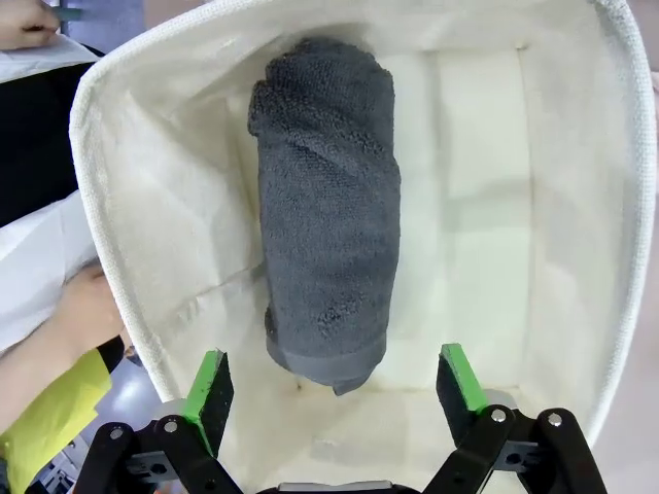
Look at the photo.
* **sensor-to-dark grey terry roll near (327, 206) distance:** 18cm.
* **the spot at pixel (258, 254) distance from the dark grey terry roll near (327, 206):** 10cm.
* **farther from viewpoint the spot at pixel (595, 175) vs the spot at pixel (141, 376):** The spot at pixel (141, 376).
* **the spot at pixel (501, 147) z-depth:** 21cm.
* **distance between the spot at pixel (541, 162) and the spot at pixel (595, 175):** 8cm.
